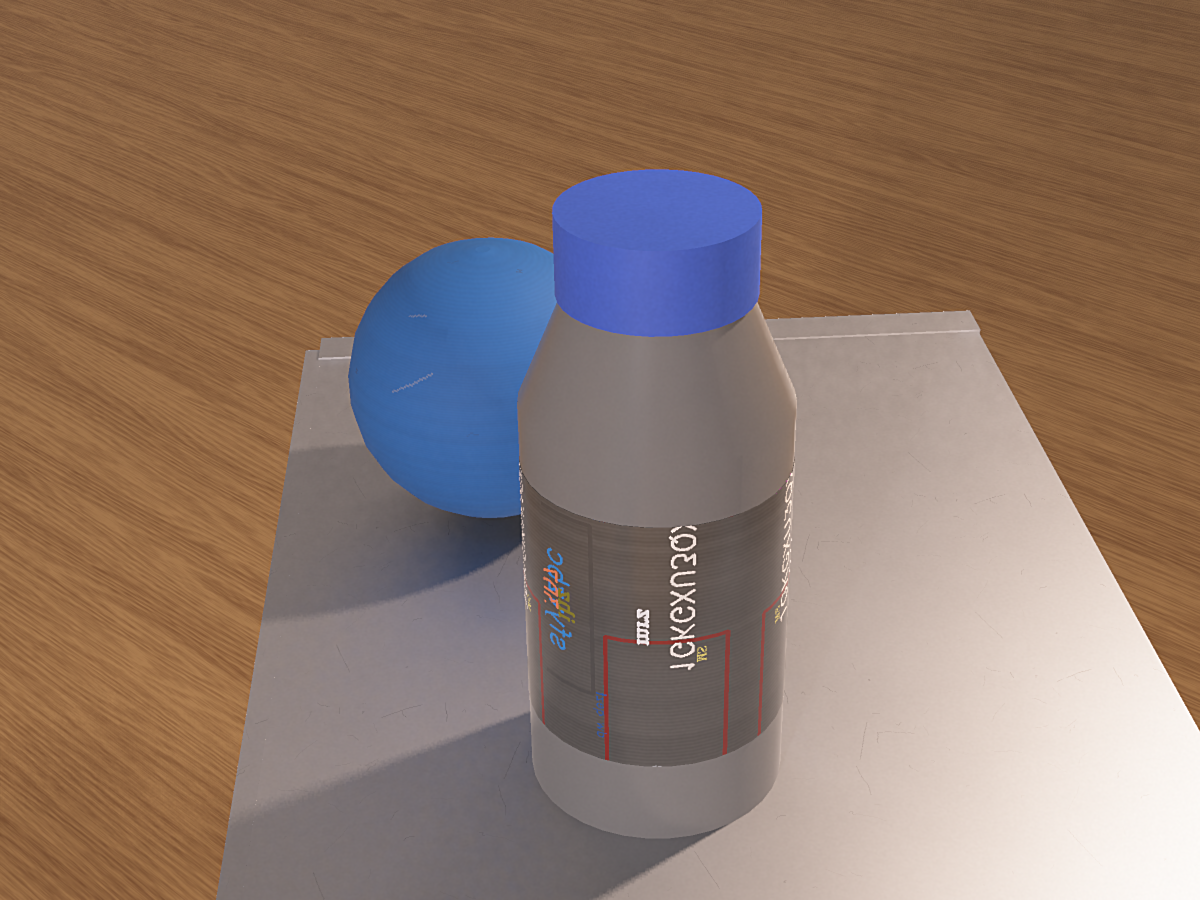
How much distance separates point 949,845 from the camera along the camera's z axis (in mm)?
288

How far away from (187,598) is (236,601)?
0.117 ft

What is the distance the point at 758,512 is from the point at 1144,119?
1941 mm

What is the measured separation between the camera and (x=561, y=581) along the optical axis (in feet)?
0.893

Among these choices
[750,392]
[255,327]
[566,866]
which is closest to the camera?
[750,392]

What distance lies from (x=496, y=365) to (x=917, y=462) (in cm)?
10.4

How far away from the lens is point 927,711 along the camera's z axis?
1.041 feet

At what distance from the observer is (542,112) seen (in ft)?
6.953

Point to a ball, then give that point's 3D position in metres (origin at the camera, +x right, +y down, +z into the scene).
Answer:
(452, 371), at (-0.028, -0.015, 0.339)

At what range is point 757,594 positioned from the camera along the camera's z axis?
27.4 cm

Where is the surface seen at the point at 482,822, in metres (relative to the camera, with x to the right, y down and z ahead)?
(-0.019, 0.061, 0.294)

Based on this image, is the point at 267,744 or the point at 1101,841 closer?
the point at 1101,841

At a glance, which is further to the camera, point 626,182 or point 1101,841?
point 1101,841

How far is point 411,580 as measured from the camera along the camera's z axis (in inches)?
13.97

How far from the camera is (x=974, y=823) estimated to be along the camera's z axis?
29.2 cm

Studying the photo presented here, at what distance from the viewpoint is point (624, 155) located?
1.996 m

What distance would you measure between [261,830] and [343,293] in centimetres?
143.2

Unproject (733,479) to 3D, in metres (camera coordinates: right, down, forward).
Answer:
(0.019, 0.004, 0.260)
